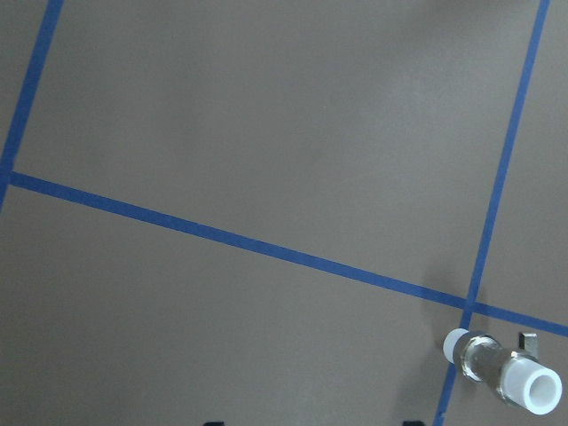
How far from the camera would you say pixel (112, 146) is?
~0.318 metres
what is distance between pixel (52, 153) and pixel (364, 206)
~0.252 metres
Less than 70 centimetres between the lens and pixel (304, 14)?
yes
